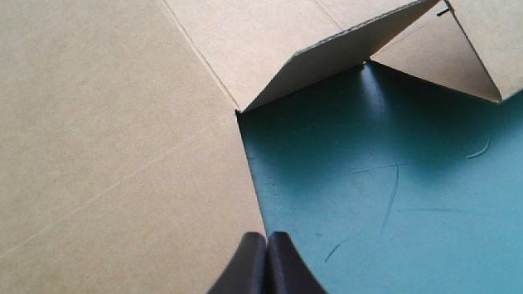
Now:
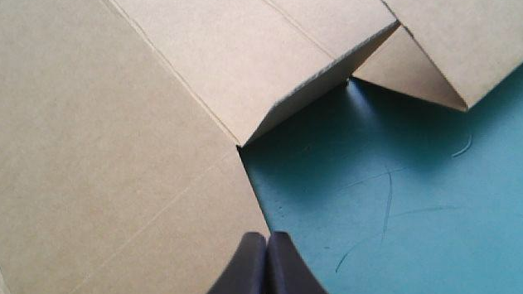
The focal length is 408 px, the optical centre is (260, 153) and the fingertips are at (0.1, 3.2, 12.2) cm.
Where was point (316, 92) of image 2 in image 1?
[331, 66]
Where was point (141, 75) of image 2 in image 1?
[141, 23]
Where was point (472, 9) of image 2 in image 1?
out of view
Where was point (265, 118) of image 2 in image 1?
[271, 82]
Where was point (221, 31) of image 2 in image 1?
out of view
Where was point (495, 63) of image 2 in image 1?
out of view
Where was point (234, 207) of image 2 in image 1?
[224, 175]
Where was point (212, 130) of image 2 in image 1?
[211, 90]
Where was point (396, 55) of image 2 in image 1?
[420, 44]
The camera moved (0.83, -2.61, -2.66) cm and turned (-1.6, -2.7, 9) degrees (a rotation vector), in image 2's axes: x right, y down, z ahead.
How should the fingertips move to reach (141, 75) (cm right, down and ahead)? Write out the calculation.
Same point in image 1: (141, 23)
Lens distortion: small
Corrected for the turn = (141, 23) rotated by (1.6, 2.7, -9) degrees = (141, 31)
Shift in y = 31 - 75 = -44 px
Pixels from centre = 31 - 153 = -122 px
Depth = (focal length × move down - pixels from centre × move ahead) / shift = (408 × (-2.61) - (-122) × (-2.66)) / (-44) = (-1064.88 - 324.52) / (-44) = -1389.4 / (-44) = 31.6 cm
Right of the camera = (x - centre x) × depth / focal length = (141 - 260) × 31.6 / 408 = -9.2 cm
Down from the camera = (y - centre y) × depth / focal length = (75 - 153) × 31.6 / 408 = -6.0 cm
From the fingertips = (right, down, depth) - fingertips = (-9.2, -6.0, 31.6) - (0.1, 3.2, 12.2) = (-9.3, -9.2, 19.4) cm
Is that point where the fingertips would close? no
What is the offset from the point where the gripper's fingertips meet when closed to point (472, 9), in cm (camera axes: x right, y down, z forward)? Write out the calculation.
Same point in image 1: out of view, so can't triangulate
Depth by eye ≈ 21.1 cm
Right of the camera ≈ 10.8 cm
Down from the camera ≈ -7.4 cm
From the fingertips = (right, down, depth) - fingertips = (10.8, -7.4, 21.1) - (0.1, 3.2, 12.2) = (10.7, -10.6, 8.9) cm
Is that point where the fingertips would close? no
